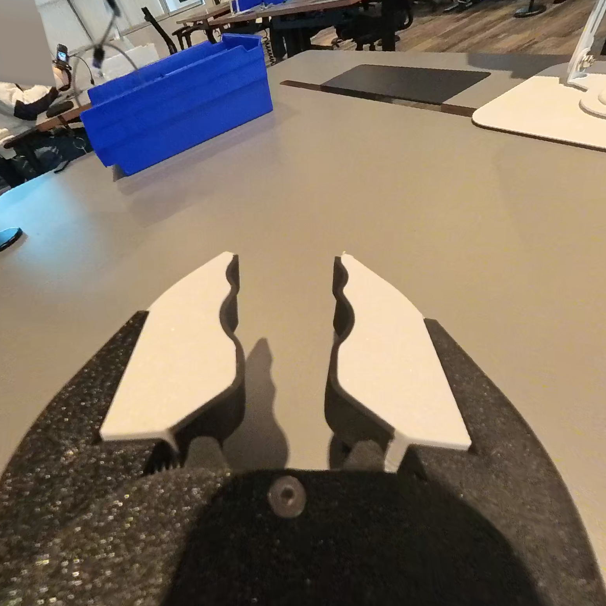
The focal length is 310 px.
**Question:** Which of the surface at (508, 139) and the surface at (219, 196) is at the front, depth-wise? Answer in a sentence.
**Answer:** It looks like the surface at (508, 139) is nearer.

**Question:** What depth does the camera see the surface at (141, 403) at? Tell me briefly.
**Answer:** Estimated at 2.6 inches.

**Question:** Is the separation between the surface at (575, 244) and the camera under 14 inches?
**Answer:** Yep.

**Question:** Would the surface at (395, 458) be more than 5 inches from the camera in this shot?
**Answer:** Nope.

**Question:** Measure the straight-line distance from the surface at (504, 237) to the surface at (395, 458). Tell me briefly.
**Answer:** Looks like 8.3 inches.

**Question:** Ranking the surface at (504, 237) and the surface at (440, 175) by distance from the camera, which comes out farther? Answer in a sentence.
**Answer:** The surface at (440, 175) is further.

